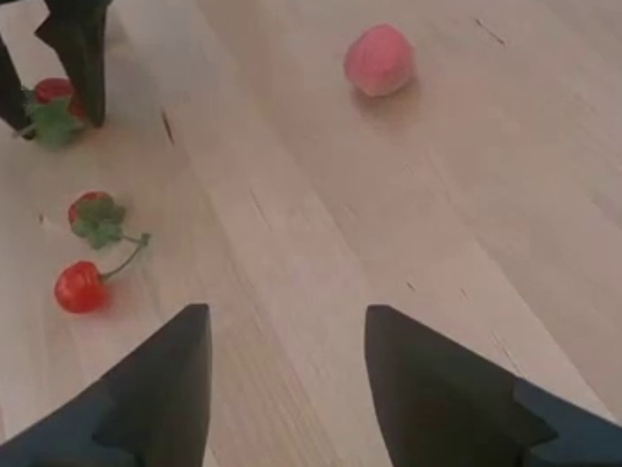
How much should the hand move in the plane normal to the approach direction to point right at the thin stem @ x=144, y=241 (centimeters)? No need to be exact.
7 to the left / 5 down
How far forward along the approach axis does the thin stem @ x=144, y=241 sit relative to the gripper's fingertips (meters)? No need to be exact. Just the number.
0.18
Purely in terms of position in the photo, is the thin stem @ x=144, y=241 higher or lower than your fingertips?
higher
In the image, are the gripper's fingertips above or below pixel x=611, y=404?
above
